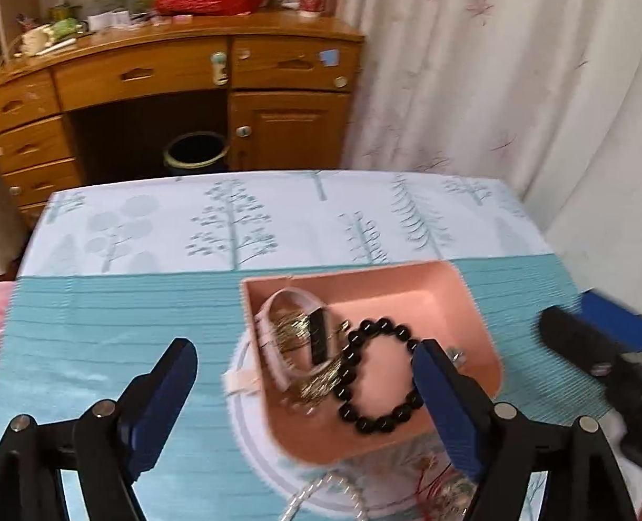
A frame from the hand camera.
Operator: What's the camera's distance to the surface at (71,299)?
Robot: I'd estimate 23.3cm.
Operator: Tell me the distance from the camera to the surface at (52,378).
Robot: The depth is 18.7cm.
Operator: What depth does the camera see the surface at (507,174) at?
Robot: Looks like 48.1cm.
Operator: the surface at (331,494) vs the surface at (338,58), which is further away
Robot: The surface at (338,58) is the farther one.
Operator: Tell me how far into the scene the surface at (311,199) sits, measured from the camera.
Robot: Approximately 35.8cm.
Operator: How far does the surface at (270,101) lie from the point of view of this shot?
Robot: Approximately 81.0cm.
